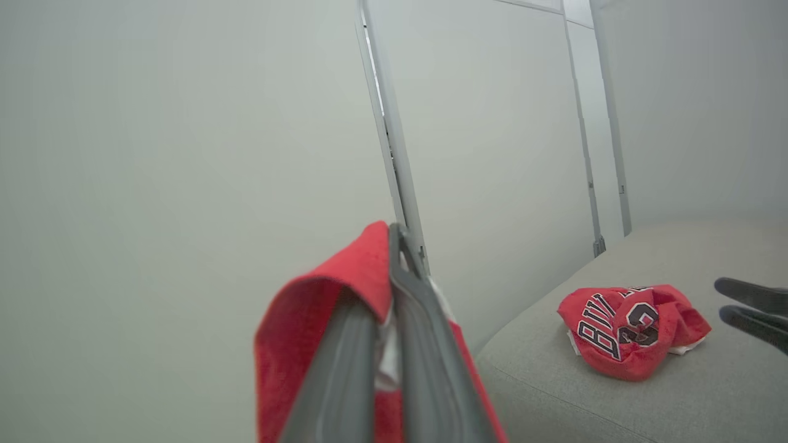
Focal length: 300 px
Q1. The clothing at 633,323 — how long is it? Answer in inches. Tell me briefly.
A1. I'd say 6.9 in.

Q2. From the clothing at 633,323, how far is the grey seat at 712,397? Answer in inches. Tell me briefly.
A2. About 4.6 in, straight-line.

